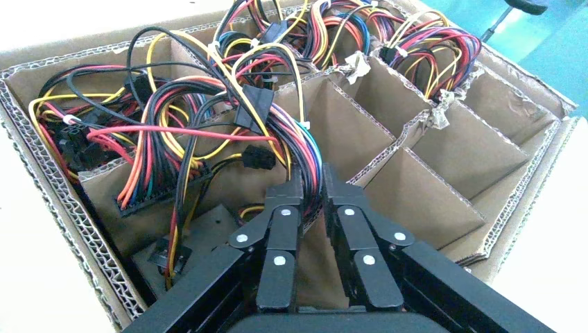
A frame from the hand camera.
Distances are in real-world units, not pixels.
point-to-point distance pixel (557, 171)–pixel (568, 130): 7 centimetres.
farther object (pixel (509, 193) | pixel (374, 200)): Pixel (374, 200).
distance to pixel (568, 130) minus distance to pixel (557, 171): 4 centimetres.
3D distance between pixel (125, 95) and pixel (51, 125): 5 centimetres.
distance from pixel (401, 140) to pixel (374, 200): 7 centimetres.
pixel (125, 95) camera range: 20 centimetres.
